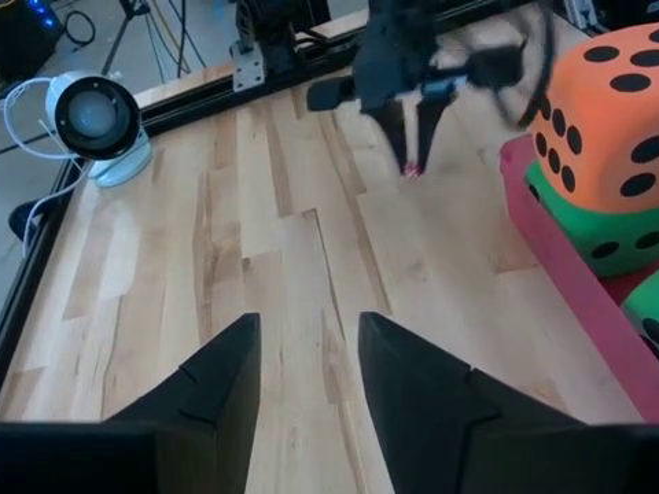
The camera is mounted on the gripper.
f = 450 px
For a grab at the centre of this view, which way would the grab be too far relative to the orange-red die at x=619, y=124, left or right?

Left.

If the green die at x=619, y=240 were pushed farther away from the gripper in the camera view, which side of the gripper would it end up on, right or left?

Right.

Which side should I shove the green die at x=619, y=240 from, right or left, so it slides out of the frame across the more distant side edge?

Right.

Which side of the image centre has room free of the orange-red die at x=619, y=124, left or right?

Left.

